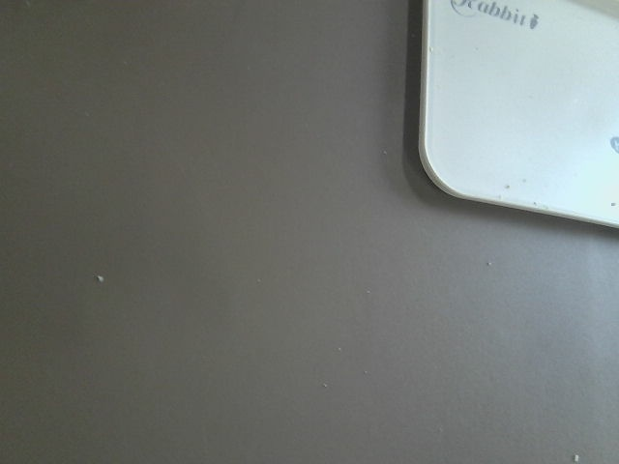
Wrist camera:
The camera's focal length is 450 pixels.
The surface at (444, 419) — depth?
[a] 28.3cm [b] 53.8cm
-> a
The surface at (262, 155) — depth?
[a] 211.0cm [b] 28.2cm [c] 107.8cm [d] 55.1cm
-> b
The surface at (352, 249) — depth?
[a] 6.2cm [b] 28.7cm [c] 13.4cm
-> b
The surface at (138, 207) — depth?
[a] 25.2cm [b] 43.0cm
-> a
